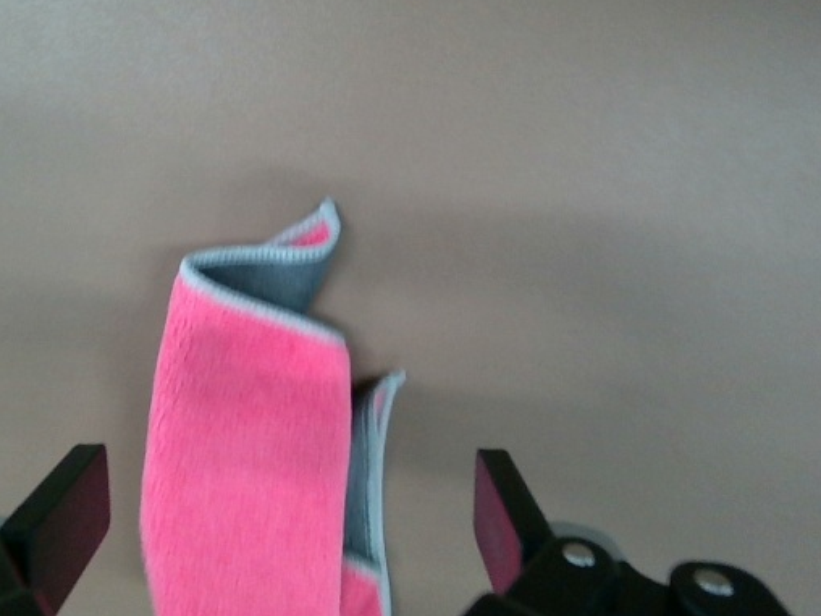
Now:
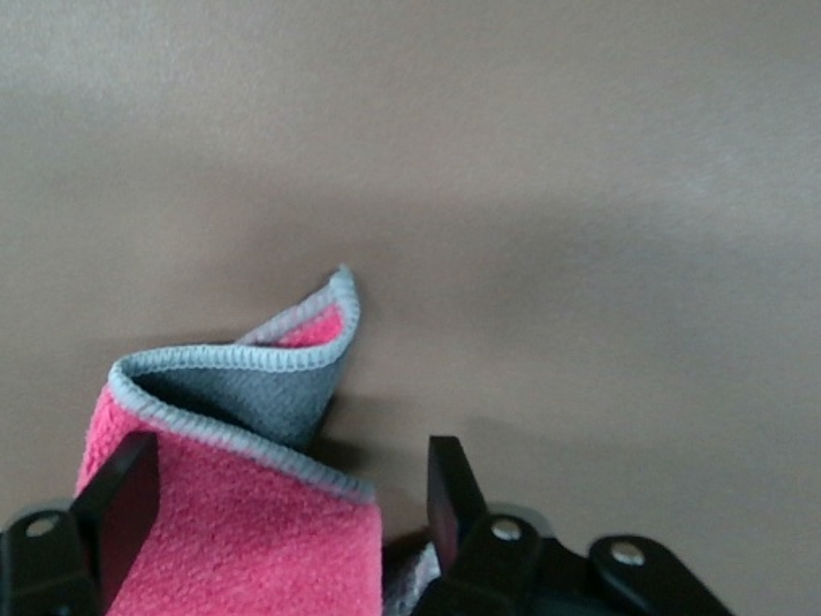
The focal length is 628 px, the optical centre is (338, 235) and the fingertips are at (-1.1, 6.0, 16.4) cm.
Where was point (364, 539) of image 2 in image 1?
[338, 368]
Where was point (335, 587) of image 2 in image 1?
[319, 398]
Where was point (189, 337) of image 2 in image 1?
[229, 242]
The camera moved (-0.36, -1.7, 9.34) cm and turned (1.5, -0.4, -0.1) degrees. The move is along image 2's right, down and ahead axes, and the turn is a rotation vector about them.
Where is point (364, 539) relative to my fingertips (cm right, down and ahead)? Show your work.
In image 1: (338, 368)
Lens distortion: small
Corrected for the turn = (338, 368) rotated by (-1.5, 0.4, 0.1) degrees = (342, 385)
Disparity in y = 385 - 539 = -154 px
Pixels from centre = 385 - 235 = 150 px
Depth = (focal length * move down - pixels from centre * move ahead) / disparity = (628 * (-1.7) - 150 * 9.34) / (-154) = (-1067.6 - 1401) / (-154) = -2468.6 / (-154) = 16.0 cm
Right of the camera = (x - centre x) * depth / focal length = (364 - 338) * 16.0 / 628 = 0.7 cm
Down from the camera = (y - centre y) * depth / focal length = (539 - 235) * 16.0 / 628 = 7.7 cm
From the fingertips = (right, down, depth) - fingertips = (0.7, 7.7, 16.0) - (-1.1, 6.0, 16.4) = (1.8, 1.7, -0.4) cm
Between the fingers? no
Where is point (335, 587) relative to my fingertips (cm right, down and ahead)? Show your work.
In image 1: (319, 398)
Lens distortion: small
Corrected for the turn = (319, 398) rotated by (-1.5, 0.4, 0.1) degrees = (323, 416)
Disparity in y = 416 - 587 = -171 px
Pixels from centre = 416 - 235 = 181 px
Depth = (focal length * move down - pixels from centre * move ahead) / disparity = (628 * (-1.7) - 181 * 9.34) / (-171) = (-1067.6 - 1690.54) / (-171) = -2758.14 / (-171) = 16.1 cm
Right of the camera = (x - centre x) * depth / focal length = (335 - 338) * 16.1 / 628 = -0.1 cm
Down from the camera = (y - centre y) * depth / focal length = (587 - 235) * 16.1 / 628 = 9.0 cm
From the fingertips = (right, down, depth) - fingertips = (-0.1, 9.0, 16.1) - (-1.1, 6.0, 16.4) = (1.0, 3.0, -0.3) cm
Between the fingers? no
